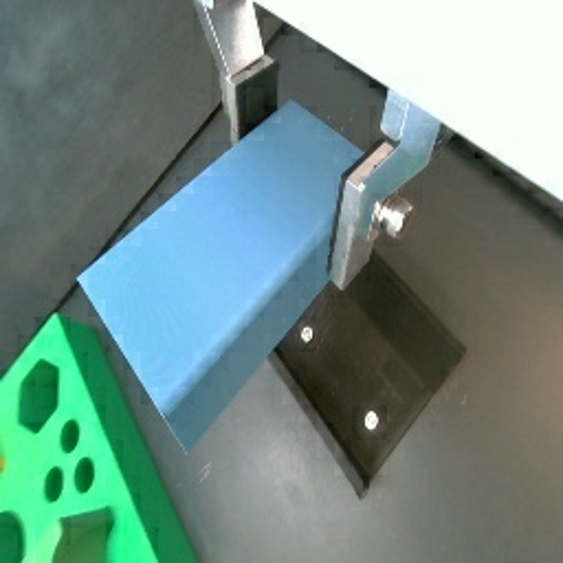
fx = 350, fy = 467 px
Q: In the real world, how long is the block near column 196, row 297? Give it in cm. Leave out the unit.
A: 10.9
